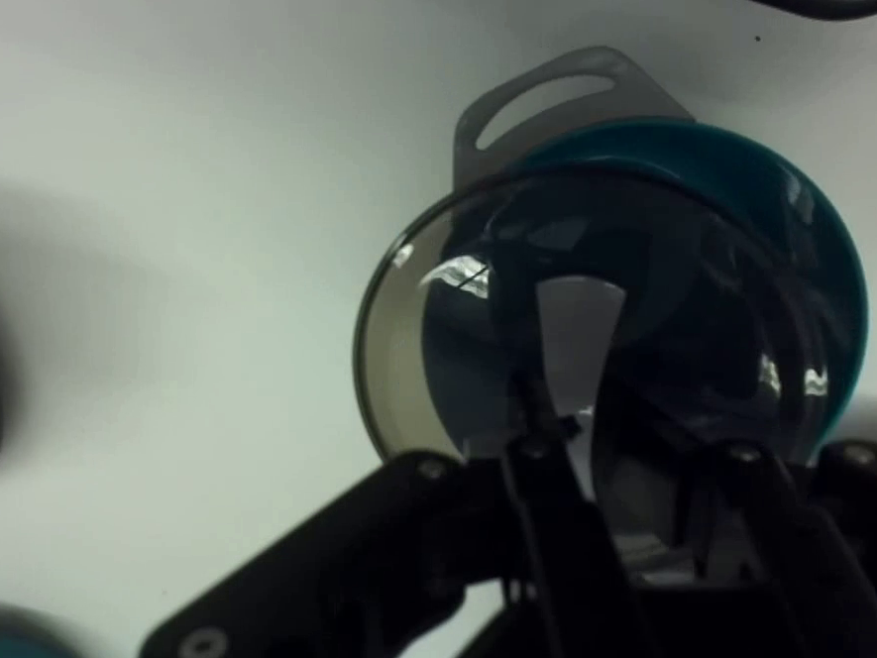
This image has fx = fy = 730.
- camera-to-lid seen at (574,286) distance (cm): 16.8
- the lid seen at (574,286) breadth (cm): 6.2
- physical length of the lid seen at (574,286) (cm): 10.3
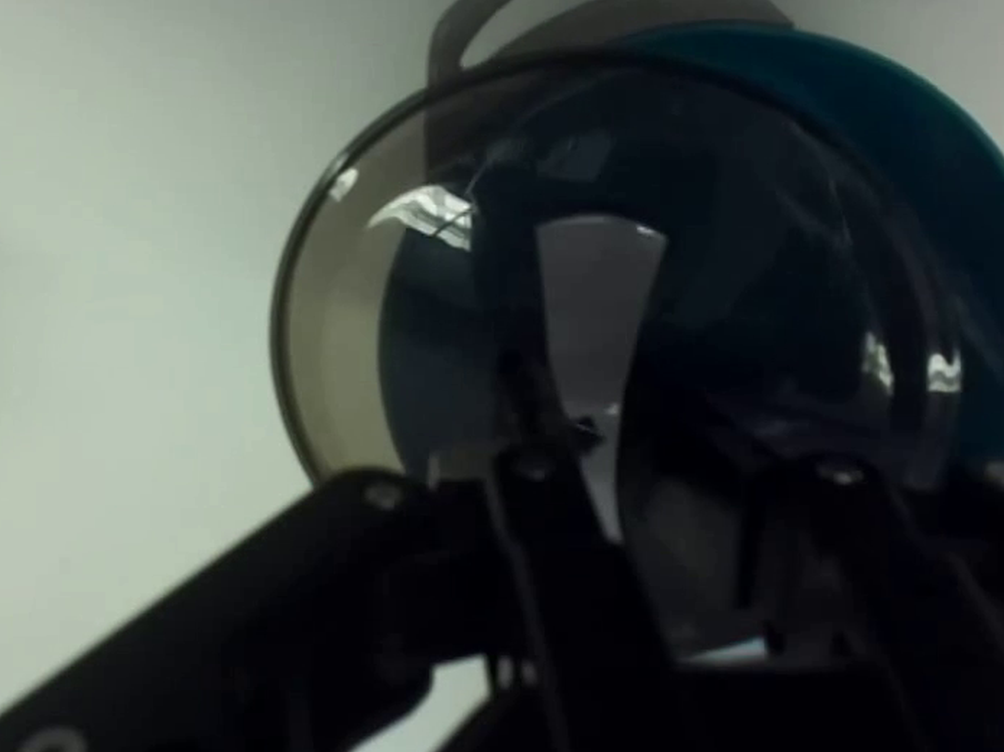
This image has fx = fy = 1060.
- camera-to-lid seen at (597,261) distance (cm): 16.9
